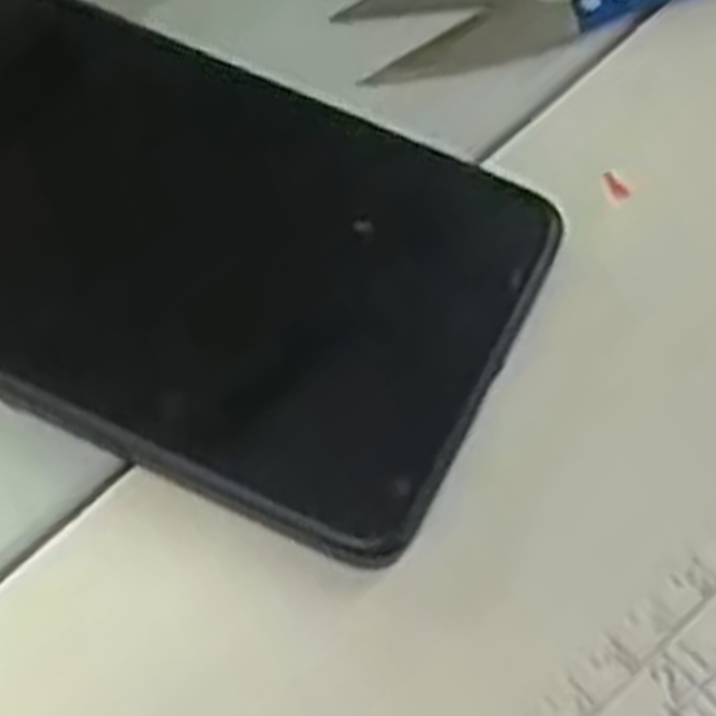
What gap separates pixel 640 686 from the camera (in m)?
0.246

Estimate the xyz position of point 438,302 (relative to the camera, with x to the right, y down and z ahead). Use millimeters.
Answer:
(14, -10, 264)

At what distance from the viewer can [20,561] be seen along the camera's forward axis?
251 millimetres

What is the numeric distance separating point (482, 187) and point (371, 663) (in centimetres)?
8.9

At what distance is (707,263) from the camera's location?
27.6 cm

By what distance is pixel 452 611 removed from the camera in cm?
25.0

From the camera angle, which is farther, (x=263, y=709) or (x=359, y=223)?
(x=359, y=223)

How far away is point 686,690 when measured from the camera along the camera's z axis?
24.6cm

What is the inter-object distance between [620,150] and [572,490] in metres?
0.069

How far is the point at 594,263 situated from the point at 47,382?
0.102 meters

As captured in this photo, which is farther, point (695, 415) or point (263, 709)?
point (695, 415)

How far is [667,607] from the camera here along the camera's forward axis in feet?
0.827

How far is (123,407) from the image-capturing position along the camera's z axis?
253mm

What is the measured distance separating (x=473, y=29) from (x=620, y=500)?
99 mm

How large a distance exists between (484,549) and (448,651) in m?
0.019

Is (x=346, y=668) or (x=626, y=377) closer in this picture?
(x=346, y=668)

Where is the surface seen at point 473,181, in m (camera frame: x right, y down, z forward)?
(0.021, -0.032, 0.275)

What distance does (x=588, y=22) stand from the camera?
29.9cm

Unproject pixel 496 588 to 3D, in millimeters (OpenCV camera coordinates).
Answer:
(23, 39, 250)

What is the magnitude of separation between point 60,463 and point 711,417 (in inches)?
4.55

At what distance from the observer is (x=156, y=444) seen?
0.251 meters
